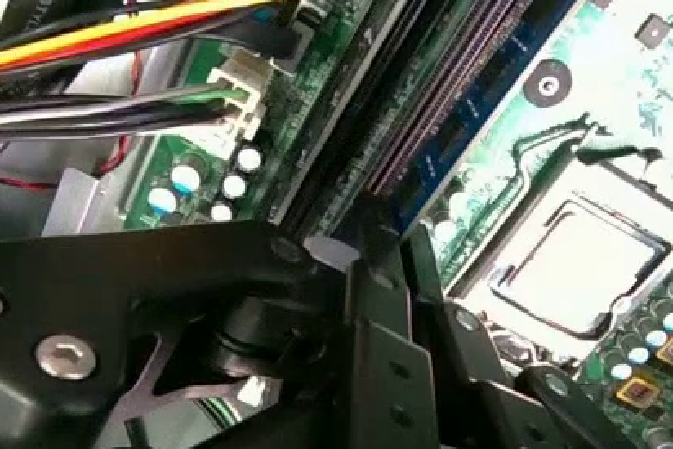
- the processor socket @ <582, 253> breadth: 5 cm
